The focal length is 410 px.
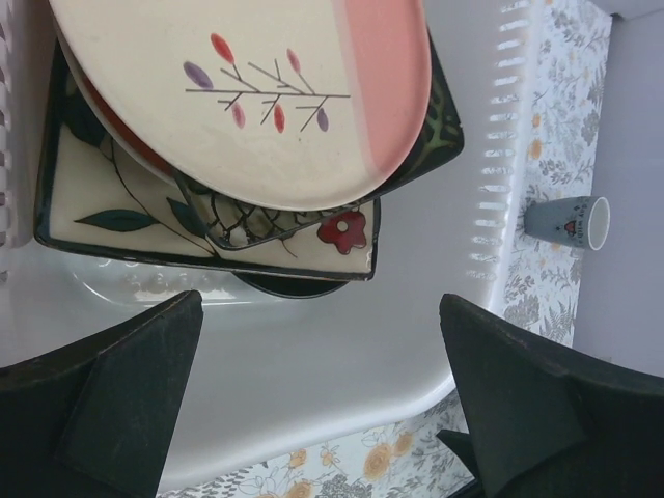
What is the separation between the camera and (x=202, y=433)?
0.570 ft

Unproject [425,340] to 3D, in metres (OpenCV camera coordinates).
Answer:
(0.069, 0.060, 0.277)

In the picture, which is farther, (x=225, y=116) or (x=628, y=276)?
(x=628, y=276)

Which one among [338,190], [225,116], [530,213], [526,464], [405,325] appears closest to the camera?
[526,464]

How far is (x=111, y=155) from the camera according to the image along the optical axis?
21.8 cm

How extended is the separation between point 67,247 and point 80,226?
12 mm

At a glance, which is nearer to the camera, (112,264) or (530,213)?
(112,264)

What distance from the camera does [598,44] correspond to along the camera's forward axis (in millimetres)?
637

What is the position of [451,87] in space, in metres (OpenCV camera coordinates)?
(0.094, -0.121, 0.296)

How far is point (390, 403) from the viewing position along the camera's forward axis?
0.234 m

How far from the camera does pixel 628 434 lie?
0.191 ft

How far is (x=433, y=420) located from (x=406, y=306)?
266mm

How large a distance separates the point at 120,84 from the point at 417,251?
23.5cm

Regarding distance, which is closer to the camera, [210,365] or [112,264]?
[210,365]

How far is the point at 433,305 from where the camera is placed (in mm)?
300

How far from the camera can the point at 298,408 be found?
7.98 inches

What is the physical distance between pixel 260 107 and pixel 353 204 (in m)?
0.071

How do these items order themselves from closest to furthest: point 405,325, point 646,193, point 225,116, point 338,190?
point 225,116
point 338,190
point 405,325
point 646,193

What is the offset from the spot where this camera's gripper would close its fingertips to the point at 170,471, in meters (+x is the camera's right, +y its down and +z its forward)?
(-0.058, 0.066, 0.005)

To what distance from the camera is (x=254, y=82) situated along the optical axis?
198 millimetres

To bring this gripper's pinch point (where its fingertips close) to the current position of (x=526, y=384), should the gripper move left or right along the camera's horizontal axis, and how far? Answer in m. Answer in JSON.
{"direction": "right", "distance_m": 0.045}

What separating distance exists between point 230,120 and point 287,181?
3.9 cm

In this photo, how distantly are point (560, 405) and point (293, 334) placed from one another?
0.757 feet

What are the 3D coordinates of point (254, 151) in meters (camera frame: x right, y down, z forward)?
(-0.033, -0.048, 0.194)

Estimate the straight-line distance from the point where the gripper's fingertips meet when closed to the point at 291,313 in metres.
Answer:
0.193

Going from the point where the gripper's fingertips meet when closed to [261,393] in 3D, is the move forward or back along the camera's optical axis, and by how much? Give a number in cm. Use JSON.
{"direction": "forward", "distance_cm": 6.2}

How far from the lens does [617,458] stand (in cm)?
6.1
